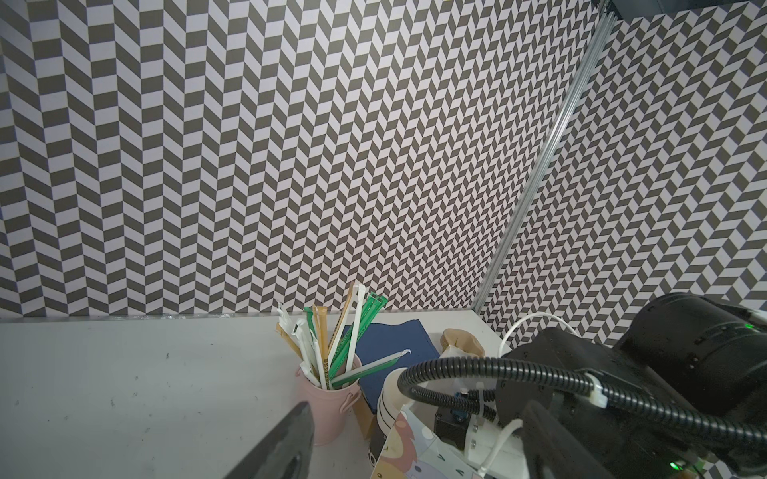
What forward advance puts the fingertips level with the pink cup near (x=331, y=404)?
20.3 centimetres
From the wrist camera, does the pink cup near (x=331, y=404) show up left or right of the gripper?
Left
